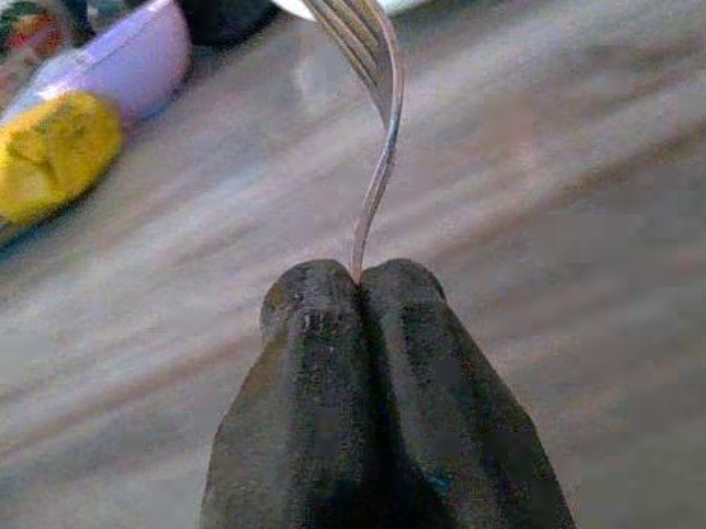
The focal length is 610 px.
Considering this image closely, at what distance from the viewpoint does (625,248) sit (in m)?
0.14

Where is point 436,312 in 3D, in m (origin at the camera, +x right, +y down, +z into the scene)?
(0.011, 0.006, 0.080)

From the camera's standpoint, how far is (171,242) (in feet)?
0.94

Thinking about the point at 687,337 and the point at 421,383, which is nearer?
the point at 421,383

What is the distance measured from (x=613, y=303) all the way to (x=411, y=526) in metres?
0.09

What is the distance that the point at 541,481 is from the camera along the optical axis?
0.06 metres

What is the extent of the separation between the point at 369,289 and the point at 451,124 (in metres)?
0.15

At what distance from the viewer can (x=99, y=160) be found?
0.43 m

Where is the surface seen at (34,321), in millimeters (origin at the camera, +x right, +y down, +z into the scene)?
(-161, 28, 305)

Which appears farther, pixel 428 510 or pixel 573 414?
pixel 573 414

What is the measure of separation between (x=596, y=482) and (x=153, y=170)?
335mm

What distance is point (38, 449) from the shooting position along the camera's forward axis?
0.705ft

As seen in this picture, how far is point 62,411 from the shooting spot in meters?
0.23

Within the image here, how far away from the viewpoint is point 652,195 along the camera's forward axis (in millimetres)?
150

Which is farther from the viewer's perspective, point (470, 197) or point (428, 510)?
point (470, 197)

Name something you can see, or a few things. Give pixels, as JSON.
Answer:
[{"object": "fork", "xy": [348, 37]}]

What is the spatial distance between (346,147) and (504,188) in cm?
9.4

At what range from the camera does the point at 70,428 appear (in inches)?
8.41
